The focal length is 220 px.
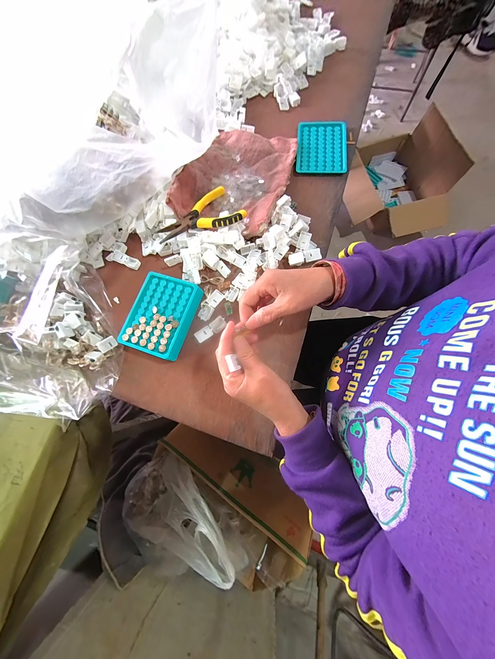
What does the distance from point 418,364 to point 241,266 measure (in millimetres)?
287

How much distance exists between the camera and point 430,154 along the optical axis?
3.459ft

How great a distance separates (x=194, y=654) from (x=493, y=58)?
313.2 centimetres

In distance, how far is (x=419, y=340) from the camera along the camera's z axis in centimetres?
22.3

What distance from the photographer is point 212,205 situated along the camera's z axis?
435mm

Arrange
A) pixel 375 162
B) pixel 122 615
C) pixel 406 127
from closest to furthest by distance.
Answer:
pixel 122 615 < pixel 375 162 < pixel 406 127

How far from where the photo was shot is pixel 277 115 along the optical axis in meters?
0.497

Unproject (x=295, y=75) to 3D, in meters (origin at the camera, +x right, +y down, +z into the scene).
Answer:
(0.107, -0.561, 0.491)

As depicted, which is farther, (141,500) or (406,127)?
(406,127)

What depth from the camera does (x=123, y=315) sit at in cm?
41.0

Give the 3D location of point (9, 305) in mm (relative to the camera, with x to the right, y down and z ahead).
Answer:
(-416, -43, 388)

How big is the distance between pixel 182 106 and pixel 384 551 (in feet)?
1.995

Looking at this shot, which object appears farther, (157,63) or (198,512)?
(198,512)

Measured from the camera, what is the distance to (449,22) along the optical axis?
0.999 metres

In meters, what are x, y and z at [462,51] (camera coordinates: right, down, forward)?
(1.348, -1.748, 1.399)

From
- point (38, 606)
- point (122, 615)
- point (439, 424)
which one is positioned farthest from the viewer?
point (38, 606)

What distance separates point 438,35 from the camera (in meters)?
1.054

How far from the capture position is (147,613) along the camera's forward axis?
20.07 inches

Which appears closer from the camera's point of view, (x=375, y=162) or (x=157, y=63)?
(x=157, y=63)

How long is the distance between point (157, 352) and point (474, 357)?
0.364 metres

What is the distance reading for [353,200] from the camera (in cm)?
108.4

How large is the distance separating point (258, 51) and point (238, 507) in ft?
3.330

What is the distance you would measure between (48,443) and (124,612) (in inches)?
19.76
